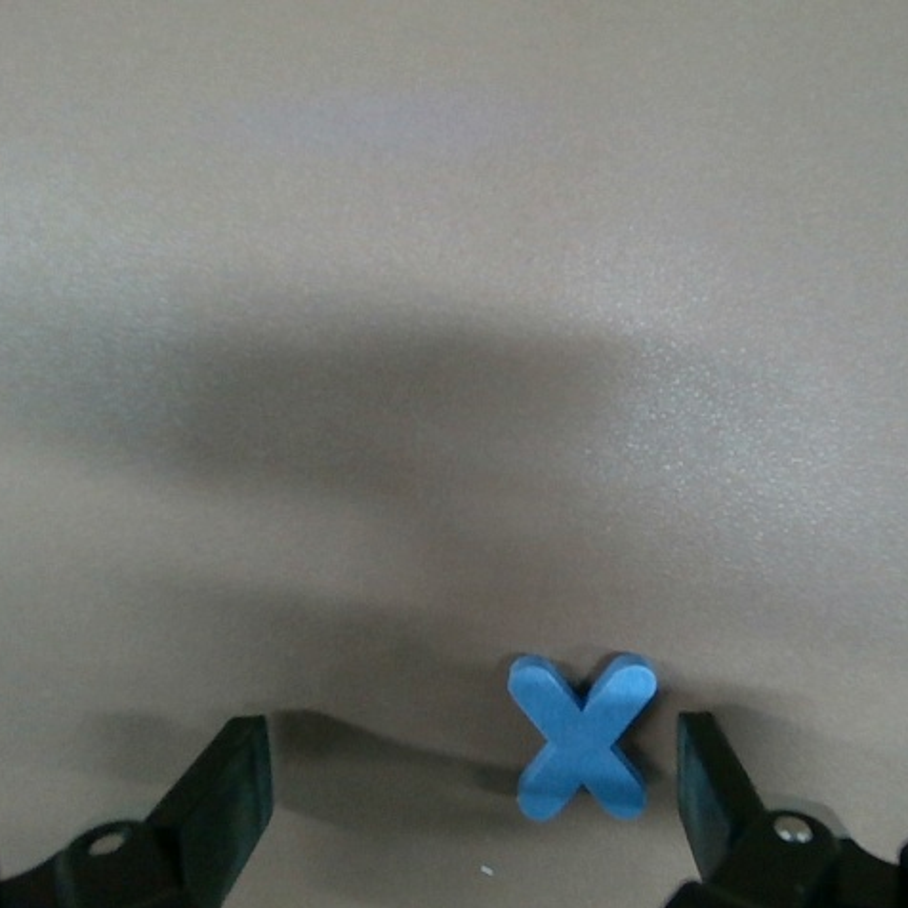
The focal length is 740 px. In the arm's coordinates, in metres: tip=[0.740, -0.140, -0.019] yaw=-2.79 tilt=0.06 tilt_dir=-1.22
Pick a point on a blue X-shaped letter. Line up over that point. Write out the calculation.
Blue X-shaped letter: pixel (578, 733)
Going straight down, the gripper lands at: (474, 729)
Offset right in the picture ≈ 0.022 m
Offset up in the picture ≈ 0.008 m
Picture right, in the arm's axes = (cos(yaw), sin(yaw)) = (cos(-2.79), sin(-2.79)) = (-0.939, -0.344)
Picture up, in the arm's axes = (-sin(yaw), cos(yaw)) = (0.344, -0.939)
Move = offset right × picture right + offset up × picture up = 0.022 × (-0.939, -0.344) + 0.008 × (0.344, -0.939) = (-0.018, -0.015) m
Goal = tip + move = (0.740, -0.140) + (-0.018, -0.015) = (0.722, -0.155) m
Length of the move = √((-0.018)² + (-0.015)²) = 0.023 m
Lined up to begin with (within 0.02 m)? 0.023 ≥ 0.02, so no
